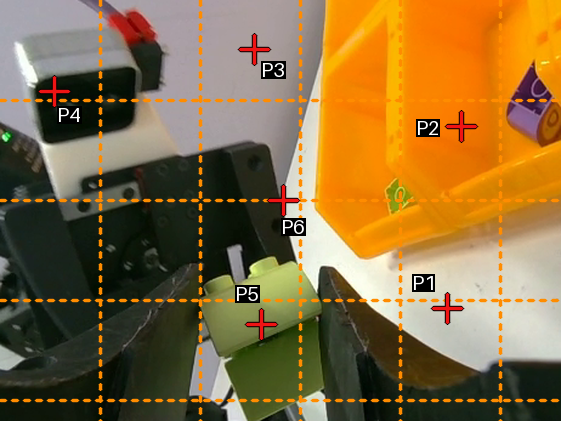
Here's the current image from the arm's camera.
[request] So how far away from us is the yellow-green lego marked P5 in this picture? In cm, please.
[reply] 13.0
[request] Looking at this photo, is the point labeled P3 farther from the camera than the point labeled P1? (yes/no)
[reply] yes
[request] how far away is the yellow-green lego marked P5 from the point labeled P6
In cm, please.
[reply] 60.4
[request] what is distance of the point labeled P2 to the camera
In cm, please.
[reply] 33.8
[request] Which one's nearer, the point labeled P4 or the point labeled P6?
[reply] point labeled P4
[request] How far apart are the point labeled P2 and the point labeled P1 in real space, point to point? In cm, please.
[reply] 13.5
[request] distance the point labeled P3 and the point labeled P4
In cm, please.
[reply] 56.7
